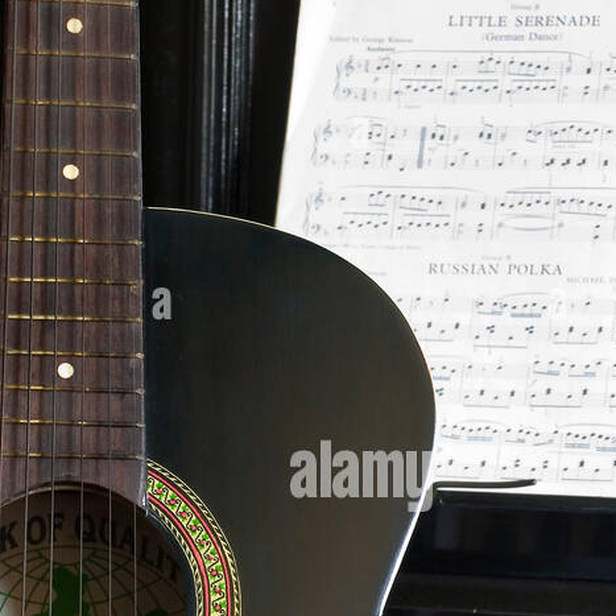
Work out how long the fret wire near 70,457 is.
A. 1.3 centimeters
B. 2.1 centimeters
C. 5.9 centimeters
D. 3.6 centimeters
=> C
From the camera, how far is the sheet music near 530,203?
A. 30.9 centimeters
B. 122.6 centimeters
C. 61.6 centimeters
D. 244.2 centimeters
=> B
